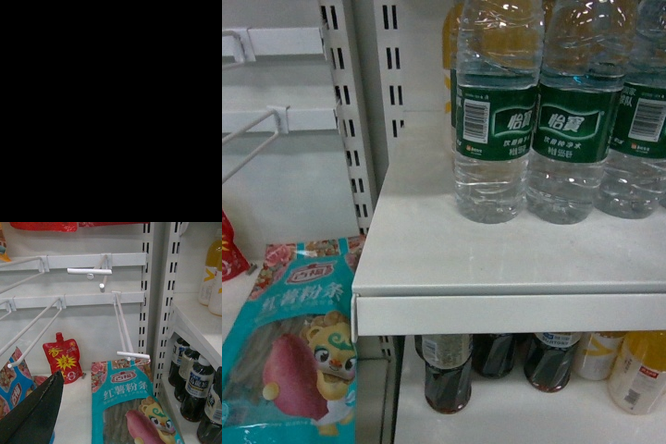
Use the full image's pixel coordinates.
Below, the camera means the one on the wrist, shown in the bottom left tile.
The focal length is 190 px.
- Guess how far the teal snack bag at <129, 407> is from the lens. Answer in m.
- 0.449 metres
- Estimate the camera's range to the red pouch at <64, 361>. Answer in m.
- 0.575 metres
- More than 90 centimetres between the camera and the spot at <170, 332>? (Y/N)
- N
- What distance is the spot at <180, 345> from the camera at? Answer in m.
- 0.561 metres
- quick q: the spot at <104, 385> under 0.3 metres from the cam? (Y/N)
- N
